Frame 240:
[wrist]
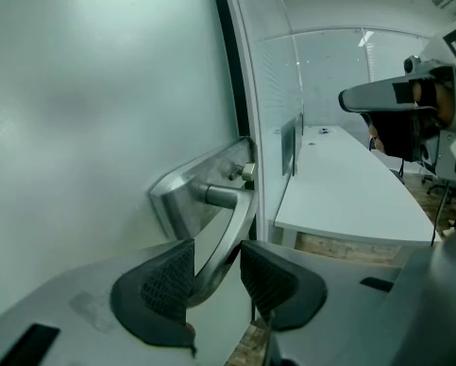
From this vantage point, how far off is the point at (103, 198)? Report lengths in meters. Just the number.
0.078
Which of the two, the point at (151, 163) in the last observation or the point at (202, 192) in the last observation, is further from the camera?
point at (202, 192) in the last observation
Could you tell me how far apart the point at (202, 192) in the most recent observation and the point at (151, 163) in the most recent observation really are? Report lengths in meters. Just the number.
0.053
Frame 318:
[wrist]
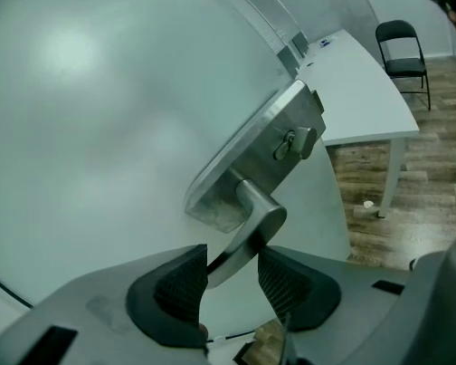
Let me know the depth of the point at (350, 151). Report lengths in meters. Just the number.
0.966
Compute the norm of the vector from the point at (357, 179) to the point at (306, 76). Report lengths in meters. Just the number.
0.890
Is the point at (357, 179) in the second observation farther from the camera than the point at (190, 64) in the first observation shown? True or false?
True
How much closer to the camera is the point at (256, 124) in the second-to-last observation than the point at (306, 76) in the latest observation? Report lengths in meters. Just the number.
0.555
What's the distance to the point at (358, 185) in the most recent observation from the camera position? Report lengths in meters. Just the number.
0.798
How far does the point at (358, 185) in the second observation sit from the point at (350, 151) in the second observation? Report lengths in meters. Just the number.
0.362
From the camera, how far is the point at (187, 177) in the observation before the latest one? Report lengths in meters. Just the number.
0.132
